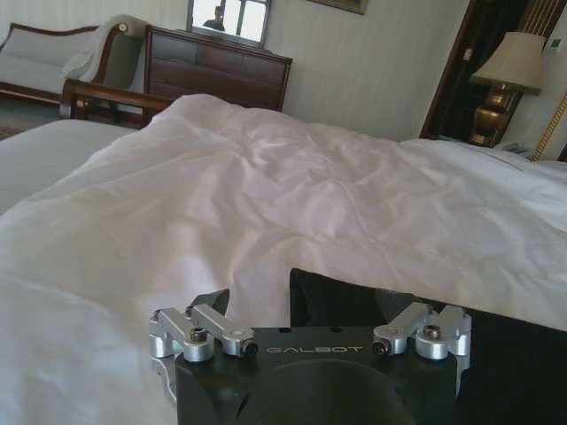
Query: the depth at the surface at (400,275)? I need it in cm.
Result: 46.0
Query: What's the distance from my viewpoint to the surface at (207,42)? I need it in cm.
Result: 271.5
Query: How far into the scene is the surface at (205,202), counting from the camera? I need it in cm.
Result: 53.1
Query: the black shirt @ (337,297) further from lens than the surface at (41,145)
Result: No
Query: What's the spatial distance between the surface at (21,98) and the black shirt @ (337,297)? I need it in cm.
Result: 322.4
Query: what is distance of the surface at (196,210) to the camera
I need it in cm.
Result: 50.4
